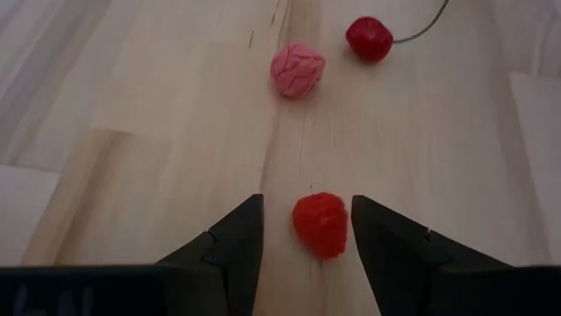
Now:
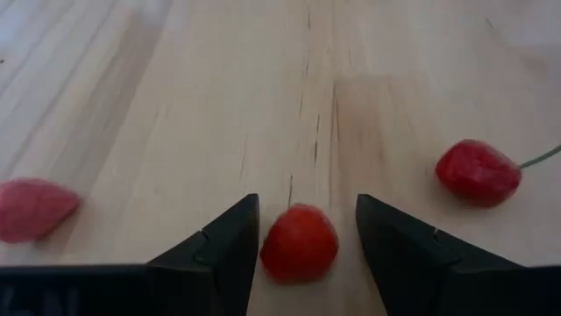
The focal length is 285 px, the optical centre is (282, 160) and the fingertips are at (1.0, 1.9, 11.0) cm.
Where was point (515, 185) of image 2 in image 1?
[390, 45]
